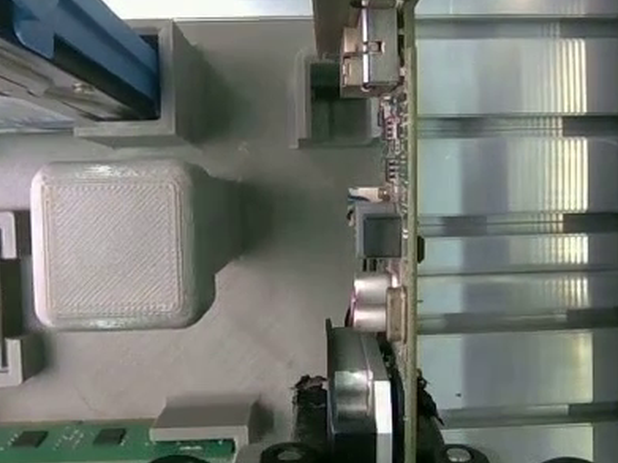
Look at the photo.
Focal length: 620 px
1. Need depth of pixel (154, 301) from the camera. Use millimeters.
approx. 104 mm
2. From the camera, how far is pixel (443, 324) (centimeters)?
approx. 25.0 cm
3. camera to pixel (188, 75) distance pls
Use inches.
approx. 8.7 in
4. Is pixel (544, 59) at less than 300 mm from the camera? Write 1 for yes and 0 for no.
1
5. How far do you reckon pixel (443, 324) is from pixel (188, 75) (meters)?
approx. 0.137 m
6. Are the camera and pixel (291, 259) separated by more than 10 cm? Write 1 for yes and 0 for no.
1
